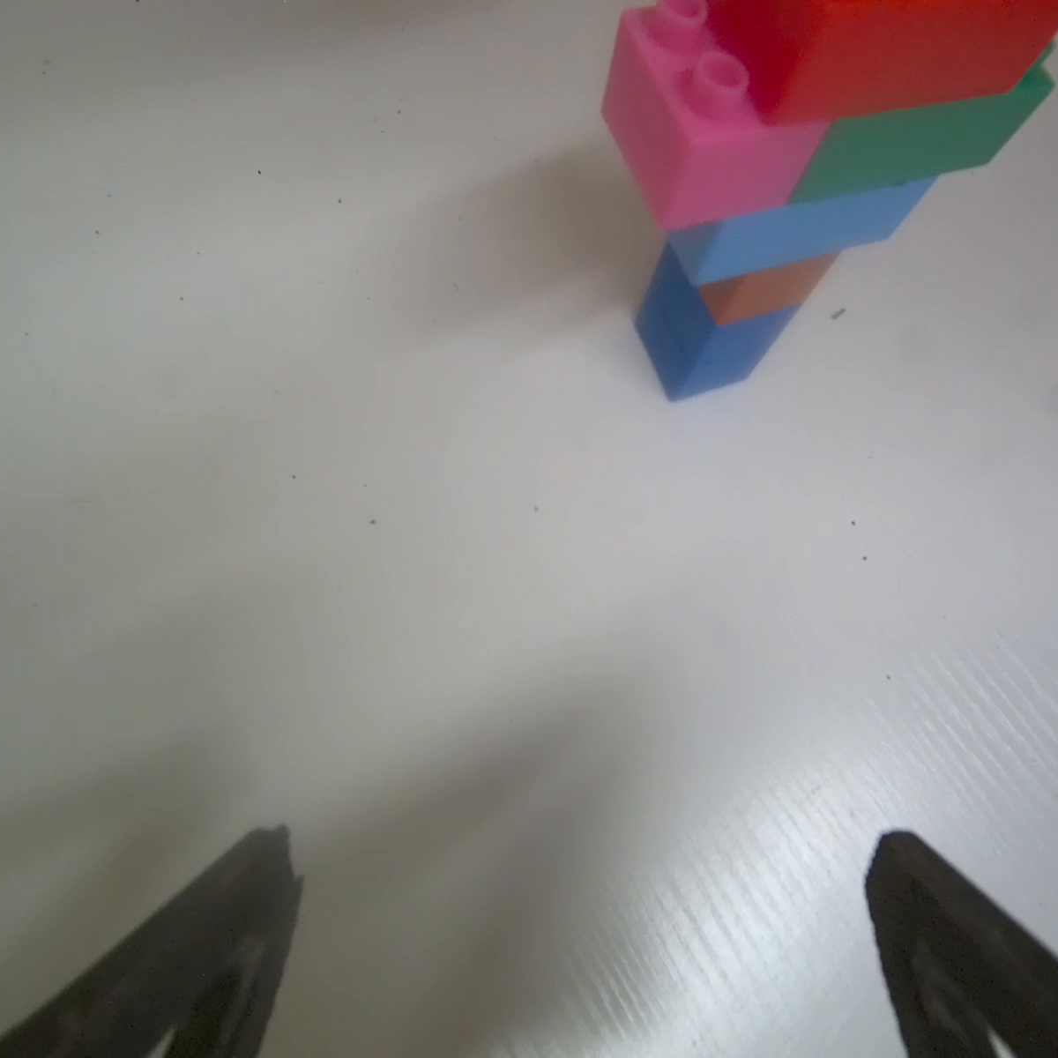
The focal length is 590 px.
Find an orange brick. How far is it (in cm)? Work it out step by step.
Location: (764, 292)
Endpoints: (708, 306), (823, 277)
Apparent span = sqrt((823 - 708)^2 + (306 - 277)^2) = 119 px
Actual span ≈ 3.4 cm
Depth = focal length * actual span / apparent span = 590 * 3.4 / 119 = 16.9 cm
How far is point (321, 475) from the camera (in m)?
0.16
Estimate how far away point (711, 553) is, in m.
0.18
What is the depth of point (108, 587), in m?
0.14
